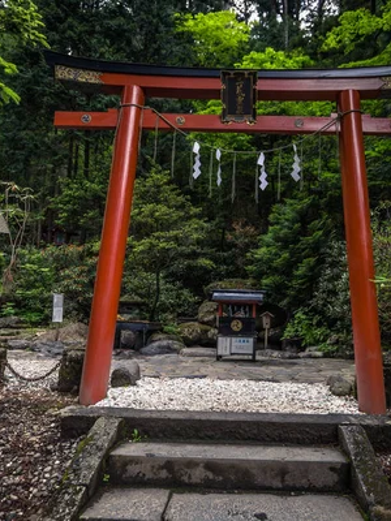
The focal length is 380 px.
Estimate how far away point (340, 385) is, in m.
4.62
